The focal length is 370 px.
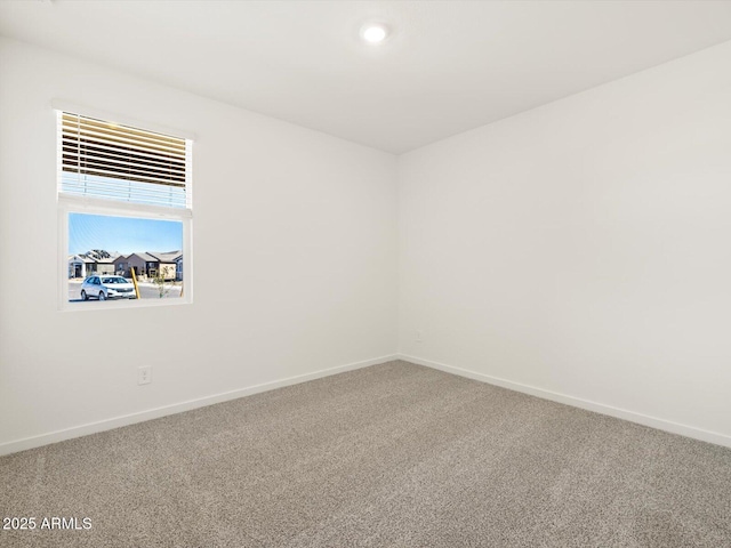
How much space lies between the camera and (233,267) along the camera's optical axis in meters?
3.23

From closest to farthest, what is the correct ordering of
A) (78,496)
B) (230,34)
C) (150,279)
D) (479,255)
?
(78,496) → (230,34) → (150,279) → (479,255)

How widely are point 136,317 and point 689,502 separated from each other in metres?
3.53

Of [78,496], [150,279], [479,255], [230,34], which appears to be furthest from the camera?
[479,255]

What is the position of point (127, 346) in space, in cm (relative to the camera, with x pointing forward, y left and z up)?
(271, 175, -53)

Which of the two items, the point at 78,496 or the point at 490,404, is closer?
the point at 78,496

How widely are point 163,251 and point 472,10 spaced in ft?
8.96

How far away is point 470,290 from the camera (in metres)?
3.85

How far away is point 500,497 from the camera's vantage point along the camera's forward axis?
72.7 inches

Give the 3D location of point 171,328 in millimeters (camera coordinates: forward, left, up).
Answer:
(2916, 1533, -430)

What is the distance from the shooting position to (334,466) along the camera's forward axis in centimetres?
214

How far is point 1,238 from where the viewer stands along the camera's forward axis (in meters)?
2.26

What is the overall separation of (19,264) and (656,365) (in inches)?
170

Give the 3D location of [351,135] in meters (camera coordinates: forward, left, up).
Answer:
(3.95, 0.15, 1.49)

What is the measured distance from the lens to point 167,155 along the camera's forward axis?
2.93 m

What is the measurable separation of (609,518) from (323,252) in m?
3.01

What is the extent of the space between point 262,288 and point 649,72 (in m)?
3.48

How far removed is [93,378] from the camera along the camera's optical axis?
2.57 meters

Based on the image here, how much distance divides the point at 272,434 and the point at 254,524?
2.98ft

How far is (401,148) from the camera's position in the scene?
4.40 meters

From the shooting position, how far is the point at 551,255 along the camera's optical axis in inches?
126

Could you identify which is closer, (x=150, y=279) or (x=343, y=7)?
(x=343, y=7)
